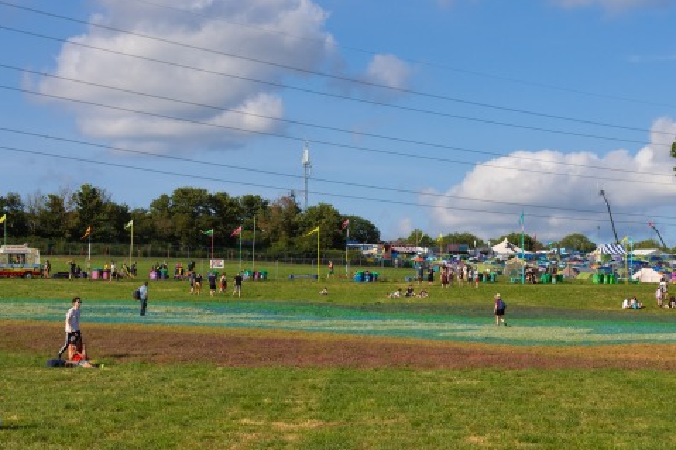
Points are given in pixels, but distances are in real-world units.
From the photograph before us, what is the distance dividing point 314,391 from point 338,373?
358 centimetres

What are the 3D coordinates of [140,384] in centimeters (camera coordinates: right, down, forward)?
(-436, 353, 2203)

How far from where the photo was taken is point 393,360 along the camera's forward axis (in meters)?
28.2

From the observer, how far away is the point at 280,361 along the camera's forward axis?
27.6 meters

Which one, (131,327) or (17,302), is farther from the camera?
(17,302)

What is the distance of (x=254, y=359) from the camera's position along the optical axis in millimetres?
28154

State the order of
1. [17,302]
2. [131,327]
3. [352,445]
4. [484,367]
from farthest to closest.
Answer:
[17,302] → [131,327] → [484,367] → [352,445]

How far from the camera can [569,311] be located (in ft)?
203

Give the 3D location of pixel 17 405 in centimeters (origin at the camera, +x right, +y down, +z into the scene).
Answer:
(-597, 338, 1873)

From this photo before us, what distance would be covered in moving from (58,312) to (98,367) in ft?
80.2

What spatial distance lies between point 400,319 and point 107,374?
28.6 metres

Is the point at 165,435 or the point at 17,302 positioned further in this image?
the point at 17,302

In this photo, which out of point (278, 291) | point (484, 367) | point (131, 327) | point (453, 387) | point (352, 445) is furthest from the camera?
point (278, 291)

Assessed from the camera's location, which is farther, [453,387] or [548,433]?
[453,387]

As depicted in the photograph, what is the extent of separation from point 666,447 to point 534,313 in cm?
4523

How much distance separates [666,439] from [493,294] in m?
58.3

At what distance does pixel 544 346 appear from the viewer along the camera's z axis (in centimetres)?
3506

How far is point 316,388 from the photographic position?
851 inches

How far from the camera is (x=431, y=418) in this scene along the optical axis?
676 inches

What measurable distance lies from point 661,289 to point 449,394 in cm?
5222

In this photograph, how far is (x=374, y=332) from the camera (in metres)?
41.7

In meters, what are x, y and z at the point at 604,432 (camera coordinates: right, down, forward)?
(4.31, 3.36, 15.66)

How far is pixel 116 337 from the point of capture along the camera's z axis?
34211 millimetres
